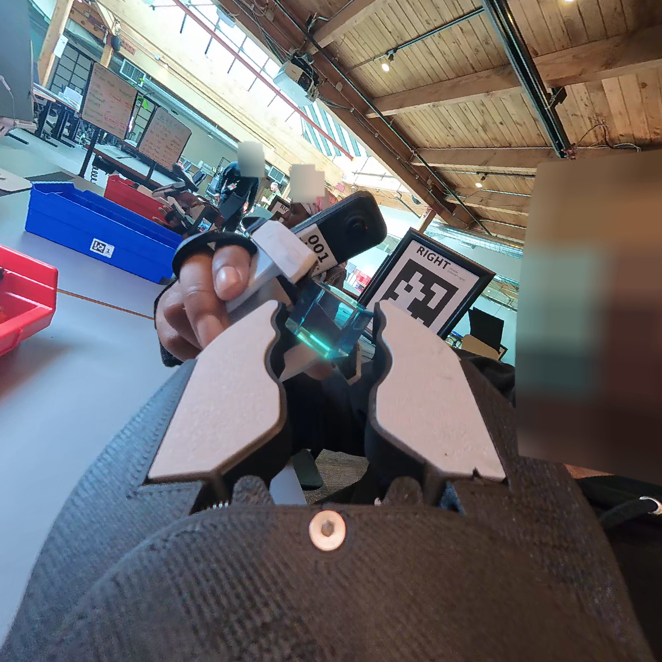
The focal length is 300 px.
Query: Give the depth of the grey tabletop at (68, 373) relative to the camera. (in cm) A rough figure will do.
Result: ~38 cm
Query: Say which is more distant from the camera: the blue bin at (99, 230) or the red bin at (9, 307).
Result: the blue bin
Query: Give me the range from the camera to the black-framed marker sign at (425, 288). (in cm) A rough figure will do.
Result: ~77 cm
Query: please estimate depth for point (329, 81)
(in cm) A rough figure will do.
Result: ~430 cm
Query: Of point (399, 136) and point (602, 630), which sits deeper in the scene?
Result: point (399, 136)
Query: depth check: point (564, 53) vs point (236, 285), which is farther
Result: point (564, 53)
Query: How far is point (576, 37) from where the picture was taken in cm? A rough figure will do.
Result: ~233 cm
